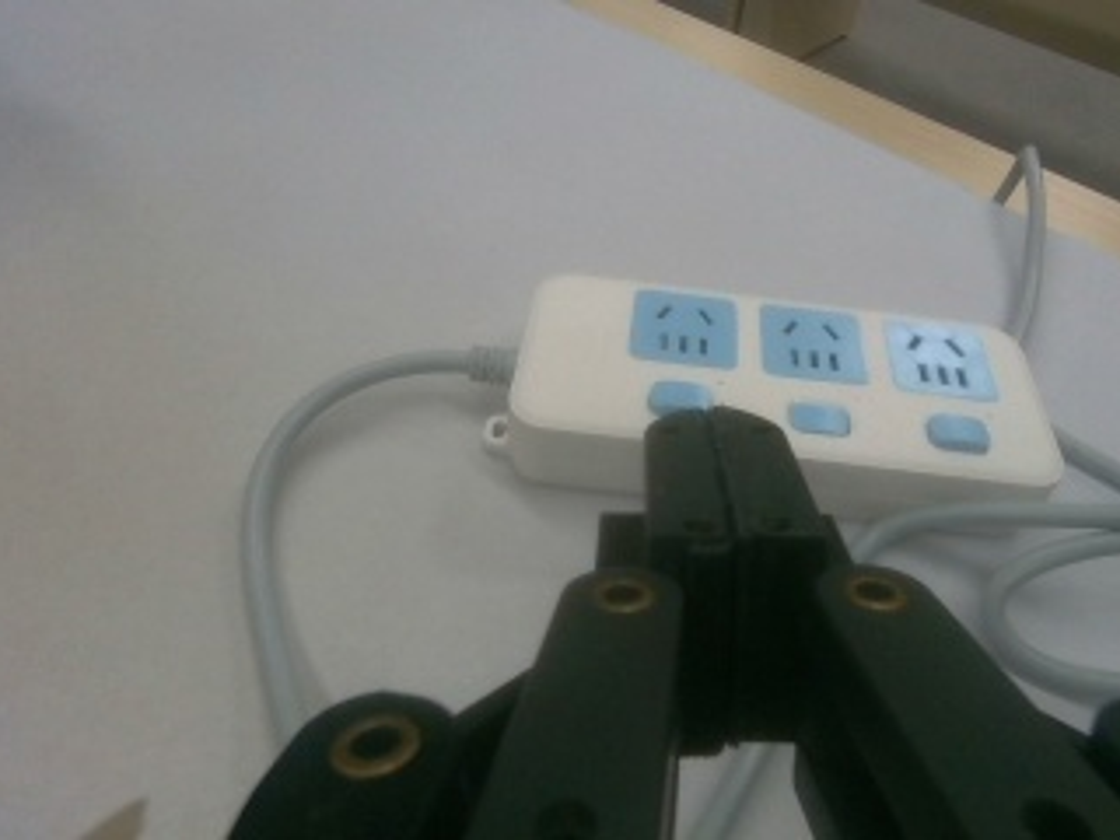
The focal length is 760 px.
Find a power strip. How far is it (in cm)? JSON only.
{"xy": [901, 400], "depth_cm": 23.5}
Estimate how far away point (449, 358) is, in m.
0.244
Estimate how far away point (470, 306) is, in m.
0.289
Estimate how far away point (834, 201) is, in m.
0.361
